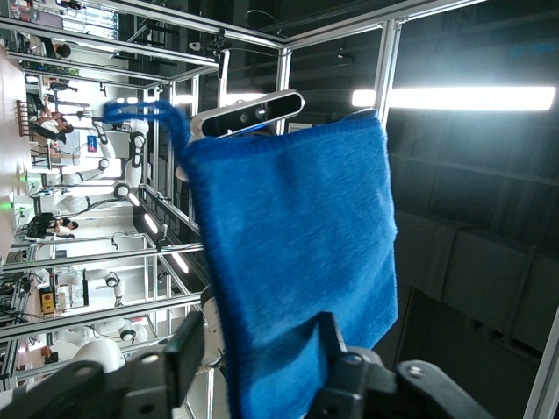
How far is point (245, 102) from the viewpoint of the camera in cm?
31.2

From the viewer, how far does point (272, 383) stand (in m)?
0.133

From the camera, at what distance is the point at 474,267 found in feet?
7.266

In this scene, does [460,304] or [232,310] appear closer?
[232,310]

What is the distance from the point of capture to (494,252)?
6.878 feet

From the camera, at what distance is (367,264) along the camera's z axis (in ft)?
0.563

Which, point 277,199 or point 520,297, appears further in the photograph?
point 520,297

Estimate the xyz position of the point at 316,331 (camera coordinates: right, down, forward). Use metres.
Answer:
(0.016, 0.054, 0.148)

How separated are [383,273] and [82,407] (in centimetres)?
15.3

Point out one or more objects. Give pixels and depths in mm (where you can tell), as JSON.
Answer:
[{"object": "towel", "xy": [297, 253], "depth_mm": 140}, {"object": "loop tag", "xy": [138, 110]}]

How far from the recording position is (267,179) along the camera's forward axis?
0.131 meters

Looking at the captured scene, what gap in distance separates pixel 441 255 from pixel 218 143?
2.605m

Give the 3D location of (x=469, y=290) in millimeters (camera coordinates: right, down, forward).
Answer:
(1281, 547, 2258)

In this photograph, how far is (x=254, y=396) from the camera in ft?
0.418

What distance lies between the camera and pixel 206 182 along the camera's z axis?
0.372 ft

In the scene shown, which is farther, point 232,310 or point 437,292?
point 437,292

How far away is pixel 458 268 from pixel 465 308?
27.8cm
